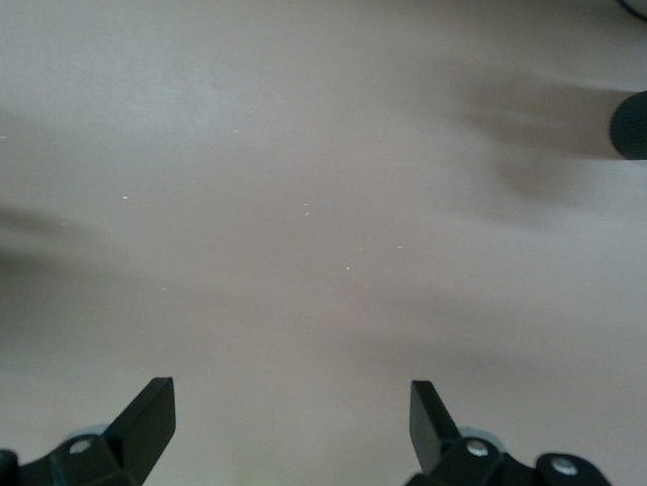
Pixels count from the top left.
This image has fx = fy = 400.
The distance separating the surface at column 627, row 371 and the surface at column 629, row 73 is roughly 456 mm.
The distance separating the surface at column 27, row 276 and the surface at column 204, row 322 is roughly 276 mm.
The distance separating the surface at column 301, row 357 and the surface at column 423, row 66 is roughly 468 mm.
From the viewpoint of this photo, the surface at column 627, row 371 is 642 mm away.
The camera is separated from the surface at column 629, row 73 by 565 mm.
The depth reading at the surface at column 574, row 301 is 621 mm.
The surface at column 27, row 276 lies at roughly 607 mm from the camera.
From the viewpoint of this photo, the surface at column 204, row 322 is 622 mm away.
